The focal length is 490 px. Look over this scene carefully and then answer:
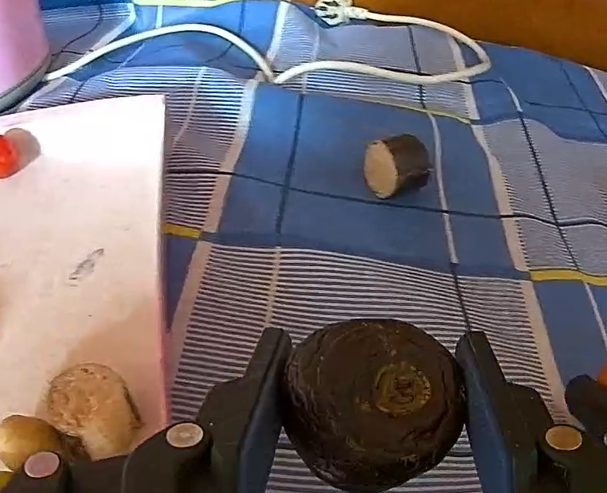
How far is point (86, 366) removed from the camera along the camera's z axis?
0.17 meters

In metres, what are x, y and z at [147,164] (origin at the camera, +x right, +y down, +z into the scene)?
(-0.095, -0.048, 0.282)

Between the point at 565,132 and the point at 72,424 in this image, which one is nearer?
the point at 72,424

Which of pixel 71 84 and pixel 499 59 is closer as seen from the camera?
pixel 71 84

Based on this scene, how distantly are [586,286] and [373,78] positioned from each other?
0.739ft

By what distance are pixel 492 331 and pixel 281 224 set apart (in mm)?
124

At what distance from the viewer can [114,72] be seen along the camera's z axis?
0.35m

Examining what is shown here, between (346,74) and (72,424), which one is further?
(346,74)

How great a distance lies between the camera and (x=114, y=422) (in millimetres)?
155

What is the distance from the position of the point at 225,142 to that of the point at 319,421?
0.25 m

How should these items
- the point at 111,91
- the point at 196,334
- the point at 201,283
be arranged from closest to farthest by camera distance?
the point at 196,334
the point at 201,283
the point at 111,91

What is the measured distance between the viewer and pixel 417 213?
281mm

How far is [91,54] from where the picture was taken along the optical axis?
0.37 metres

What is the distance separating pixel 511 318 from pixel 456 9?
1.207 feet

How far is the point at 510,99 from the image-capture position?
0.36 meters

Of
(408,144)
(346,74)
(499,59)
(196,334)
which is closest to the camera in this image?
(196,334)

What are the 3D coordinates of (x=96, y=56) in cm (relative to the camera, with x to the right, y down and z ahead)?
(-18.5, -16.0, 37.7)

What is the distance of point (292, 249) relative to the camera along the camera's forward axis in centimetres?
25.4

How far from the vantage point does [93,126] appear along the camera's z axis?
289 mm

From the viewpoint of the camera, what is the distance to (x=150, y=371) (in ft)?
0.64

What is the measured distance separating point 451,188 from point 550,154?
101 mm

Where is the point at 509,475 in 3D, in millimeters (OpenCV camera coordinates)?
(32, 38, 69)

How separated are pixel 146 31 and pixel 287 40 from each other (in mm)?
132
